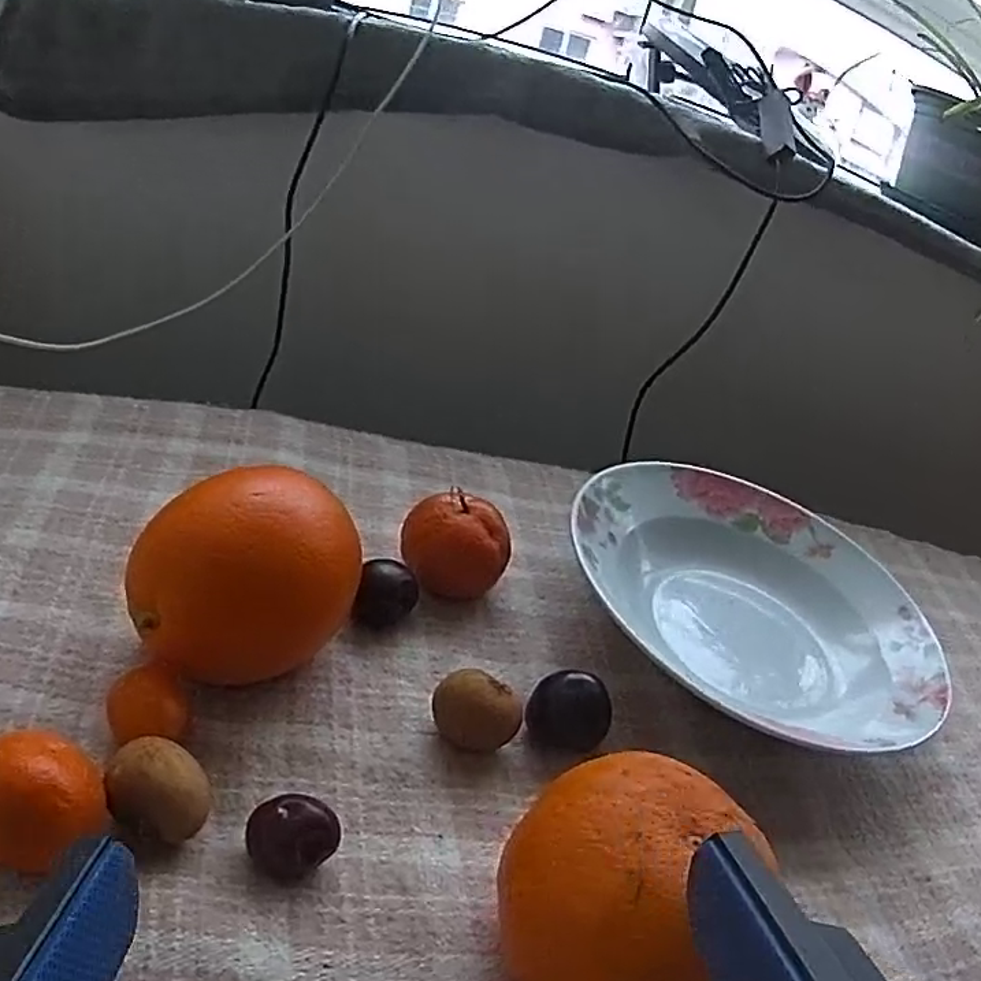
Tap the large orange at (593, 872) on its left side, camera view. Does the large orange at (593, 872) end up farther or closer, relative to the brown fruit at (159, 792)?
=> Farther
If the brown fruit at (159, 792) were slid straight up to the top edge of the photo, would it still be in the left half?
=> Yes
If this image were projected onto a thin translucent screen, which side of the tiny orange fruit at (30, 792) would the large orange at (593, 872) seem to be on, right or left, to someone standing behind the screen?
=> Left
